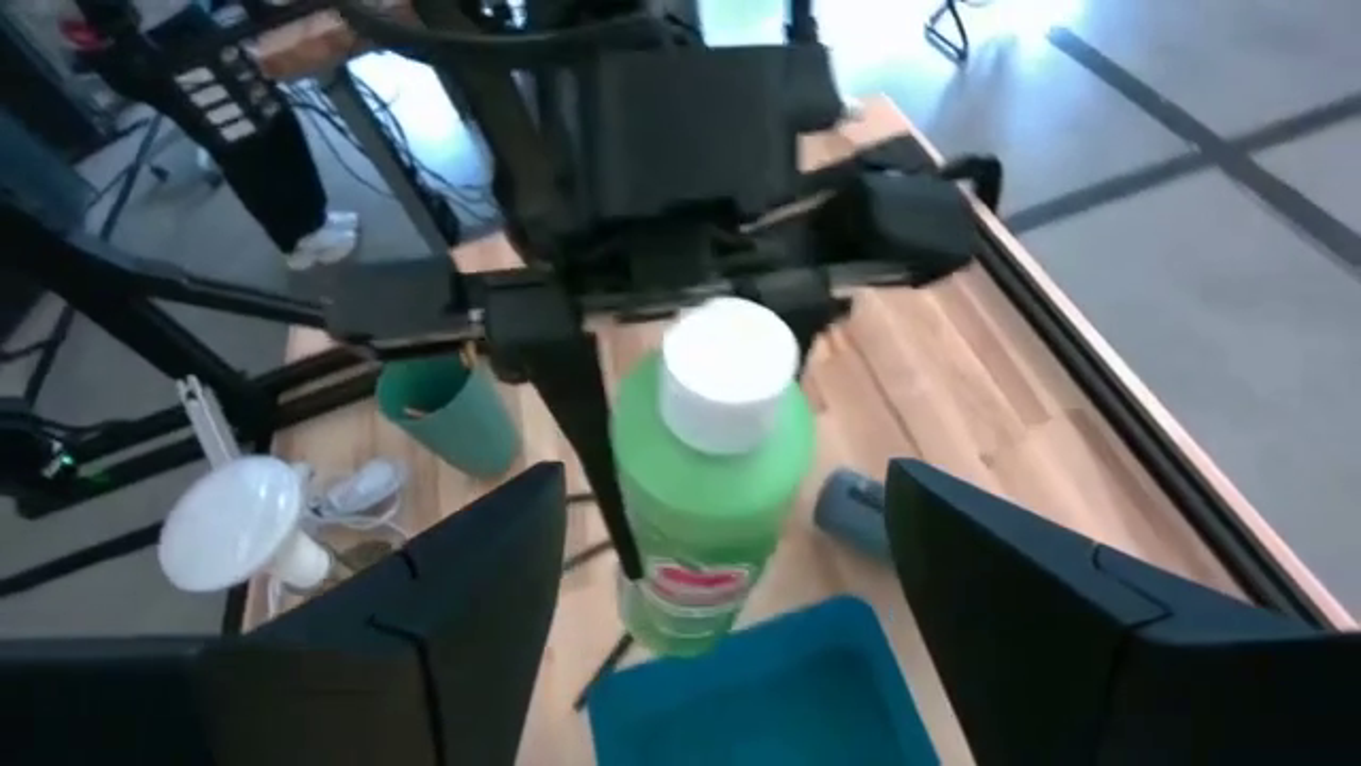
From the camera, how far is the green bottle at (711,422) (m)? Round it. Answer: 0.14 meters
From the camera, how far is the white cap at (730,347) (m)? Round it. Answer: 0.14 meters
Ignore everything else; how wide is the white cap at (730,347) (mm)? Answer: 25 millimeters
